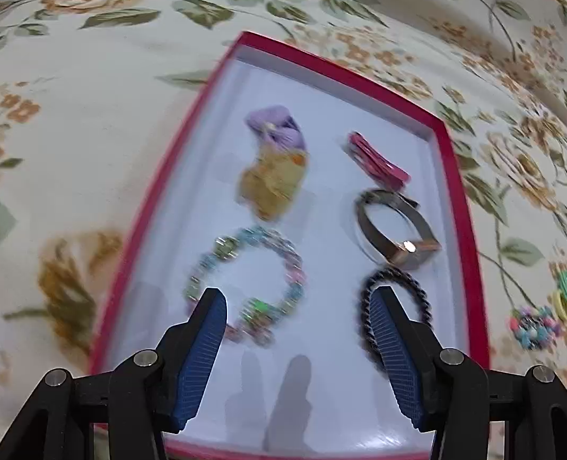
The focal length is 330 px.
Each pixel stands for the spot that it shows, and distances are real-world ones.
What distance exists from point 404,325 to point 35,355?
177 mm

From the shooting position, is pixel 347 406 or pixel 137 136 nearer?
pixel 347 406

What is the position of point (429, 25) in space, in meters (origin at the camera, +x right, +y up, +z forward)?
(0.240, 0.337, 0.423)

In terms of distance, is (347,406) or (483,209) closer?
(347,406)

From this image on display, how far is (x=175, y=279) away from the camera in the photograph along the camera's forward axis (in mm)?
161

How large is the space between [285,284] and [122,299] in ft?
0.285

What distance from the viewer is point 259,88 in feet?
0.819

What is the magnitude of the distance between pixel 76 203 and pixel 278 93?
17.8 cm

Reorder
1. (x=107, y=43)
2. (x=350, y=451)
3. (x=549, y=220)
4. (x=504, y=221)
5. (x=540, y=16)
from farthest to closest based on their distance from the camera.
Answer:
(x=540, y=16) → (x=549, y=220) → (x=504, y=221) → (x=107, y=43) → (x=350, y=451)

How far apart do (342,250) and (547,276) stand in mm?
259

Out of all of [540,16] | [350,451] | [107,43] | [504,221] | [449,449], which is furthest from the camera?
[540,16]

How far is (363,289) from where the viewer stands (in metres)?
0.194

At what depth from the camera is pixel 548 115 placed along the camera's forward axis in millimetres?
461

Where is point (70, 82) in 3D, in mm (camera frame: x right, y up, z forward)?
(-185, 122, 215)

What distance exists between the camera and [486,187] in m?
0.304

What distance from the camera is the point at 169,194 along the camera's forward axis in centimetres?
17.7

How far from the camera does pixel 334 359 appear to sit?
169mm

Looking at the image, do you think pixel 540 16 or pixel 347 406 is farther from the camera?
pixel 540 16

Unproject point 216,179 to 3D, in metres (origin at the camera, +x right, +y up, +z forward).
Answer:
(-0.041, 0.030, 0.197)

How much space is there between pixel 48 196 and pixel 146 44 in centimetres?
18.5

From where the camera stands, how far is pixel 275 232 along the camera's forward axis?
0.631ft

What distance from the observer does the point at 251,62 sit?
0.259 m

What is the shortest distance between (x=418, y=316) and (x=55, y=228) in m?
0.233
